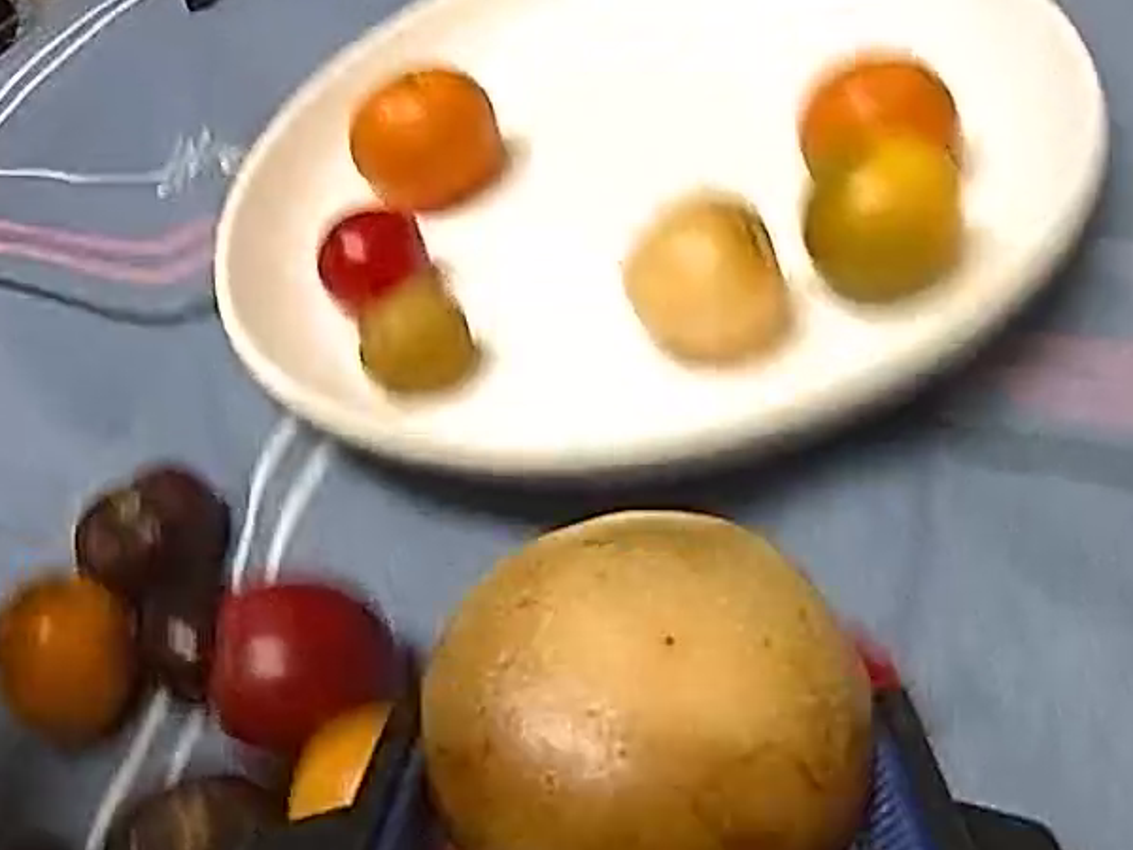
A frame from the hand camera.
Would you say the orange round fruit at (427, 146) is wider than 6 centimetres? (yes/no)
No.
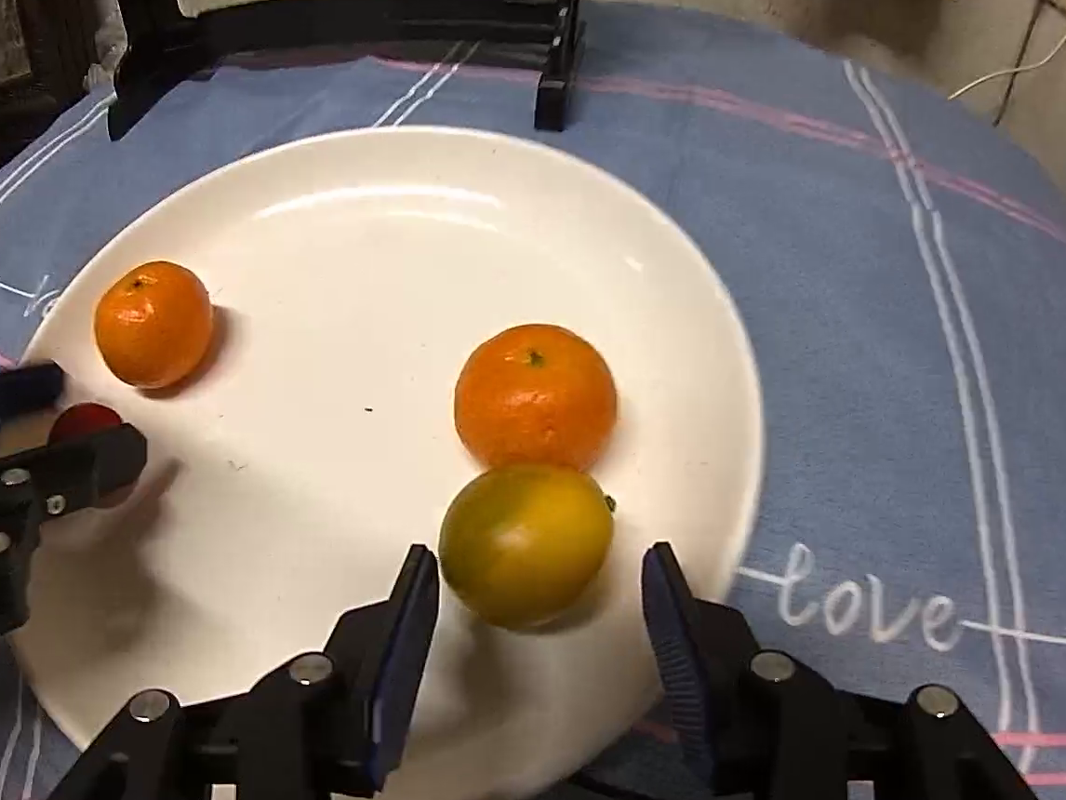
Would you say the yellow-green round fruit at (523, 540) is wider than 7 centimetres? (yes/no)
No.
